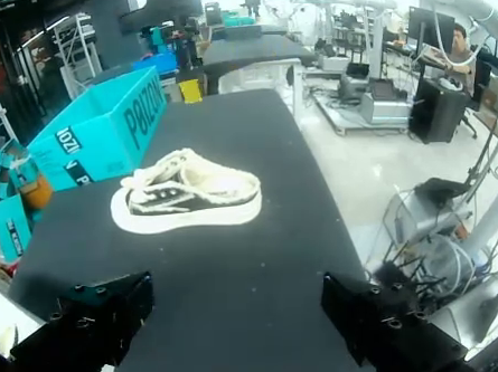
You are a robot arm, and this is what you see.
Q1. Can you estimate how wide the sneaker actually is, in centimetres? Round it.
A1. 12 cm

